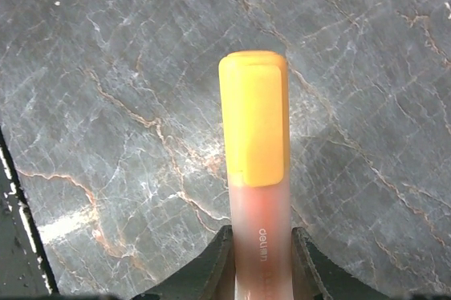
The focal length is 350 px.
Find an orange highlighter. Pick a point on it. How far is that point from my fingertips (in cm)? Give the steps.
Where the fingertips would meet: pixel (265, 232), depth ≈ 15.0 cm
Orange highlighter: pixel (252, 70), depth ≈ 11.0 cm
Forward = object depth - fingertip depth = 11.0 - 15.0 = -4.0 cm
Right of the fingertips ≈ -0.4 cm
Down from the fingertips ≈ -5.6 cm
Total distance = sqrt(forward^2 + right^2 + down^2) = sqrt((-4.0)^2 + (-0.4)^2 + (-5.6)^2) = 6.9 cm
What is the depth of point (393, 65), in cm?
18.6
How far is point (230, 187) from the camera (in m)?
0.127
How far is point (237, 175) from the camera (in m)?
0.123
